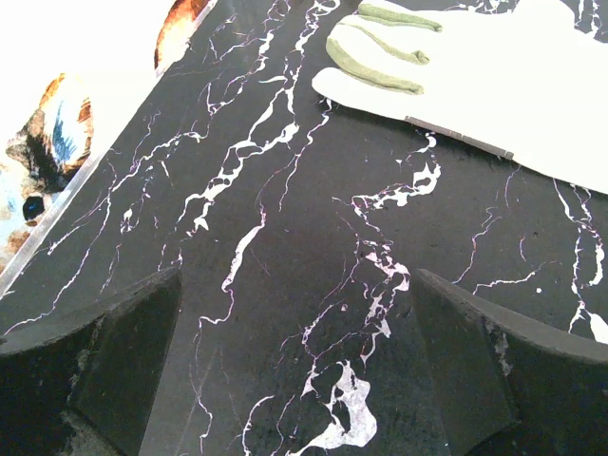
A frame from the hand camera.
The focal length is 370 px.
Using clock directions with 12 straight ahead, is the grey strip at (x=471, y=142) nearer 3 o'clock or 9 o'clock for someone behind the camera facing the same way?
3 o'clock.
For someone behind the camera facing the same way, is the grey strip at (x=471, y=142) on their right-hand side?
Yes.
As seen from the camera, a string stretched from the gripper to the glove at (x=509, y=85) would run in which direction, right or left?
Right.
